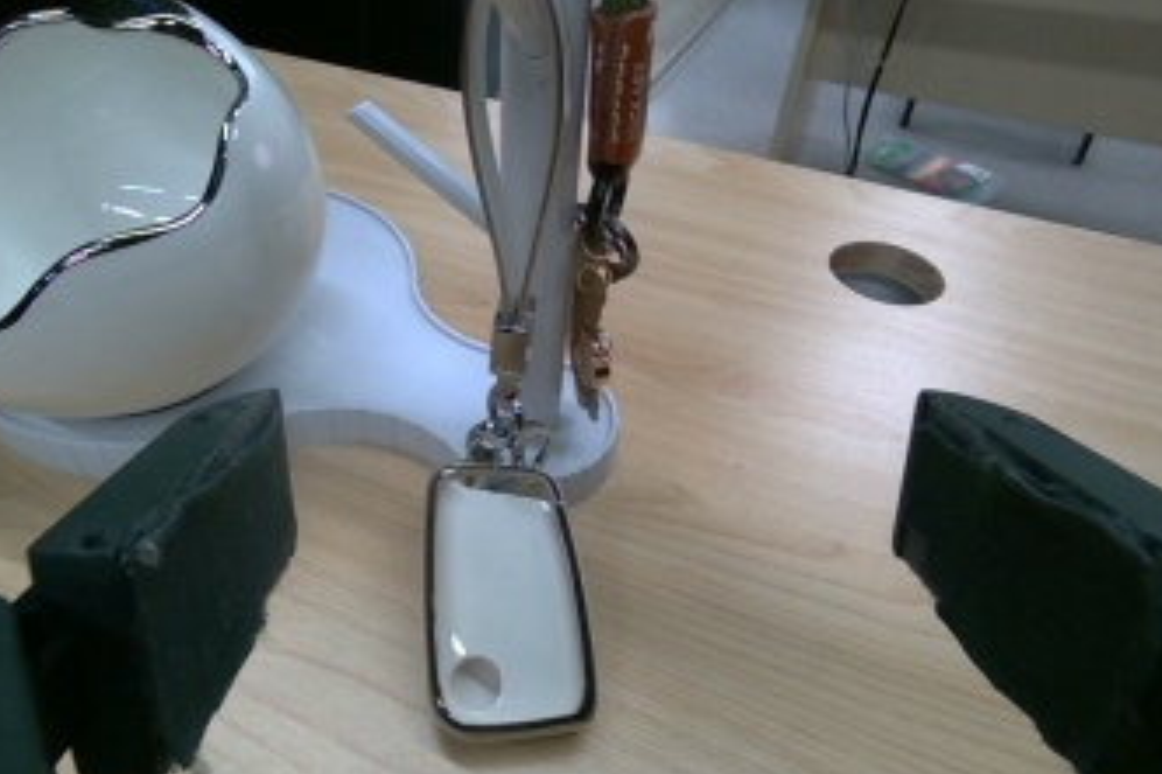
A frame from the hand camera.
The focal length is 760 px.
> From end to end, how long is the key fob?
6.1 cm.
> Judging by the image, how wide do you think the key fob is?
3.8 cm.
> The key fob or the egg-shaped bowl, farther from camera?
The egg-shaped bowl.
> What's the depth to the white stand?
25.8 cm.
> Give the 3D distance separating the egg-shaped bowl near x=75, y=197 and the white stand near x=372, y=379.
12.6 cm.
